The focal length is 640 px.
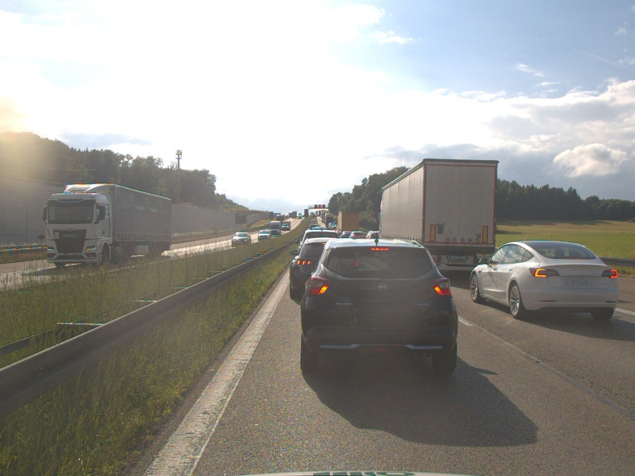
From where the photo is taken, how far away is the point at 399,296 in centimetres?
662

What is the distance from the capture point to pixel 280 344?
905 cm

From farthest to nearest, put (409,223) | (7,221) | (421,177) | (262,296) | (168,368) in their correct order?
(7,221)
(409,223)
(421,177)
(262,296)
(168,368)

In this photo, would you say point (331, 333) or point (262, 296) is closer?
point (331, 333)

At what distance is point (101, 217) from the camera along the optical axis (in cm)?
3266

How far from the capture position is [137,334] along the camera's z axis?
641cm

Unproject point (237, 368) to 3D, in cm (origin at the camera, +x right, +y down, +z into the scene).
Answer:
(-91, 143, 737)

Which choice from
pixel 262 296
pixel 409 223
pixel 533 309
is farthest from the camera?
pixel 409 223

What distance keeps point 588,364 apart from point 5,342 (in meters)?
6.34

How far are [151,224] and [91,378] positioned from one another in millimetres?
37253

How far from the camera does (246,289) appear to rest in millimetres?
13713

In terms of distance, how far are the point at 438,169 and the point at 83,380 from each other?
60.1 feet

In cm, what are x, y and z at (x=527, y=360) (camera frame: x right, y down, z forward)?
(264, 147, 800)

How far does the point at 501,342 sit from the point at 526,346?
40 cm

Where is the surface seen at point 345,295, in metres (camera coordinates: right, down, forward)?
(0.30, 0.58, 6.77)

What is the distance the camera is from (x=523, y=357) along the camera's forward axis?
8098 mm

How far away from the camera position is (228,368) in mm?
7311

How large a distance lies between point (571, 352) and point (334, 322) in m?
3.81

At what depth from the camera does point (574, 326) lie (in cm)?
1105

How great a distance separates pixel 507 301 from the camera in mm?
13079

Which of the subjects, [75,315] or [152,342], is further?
[152,342]

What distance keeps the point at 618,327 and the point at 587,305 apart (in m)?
0.62
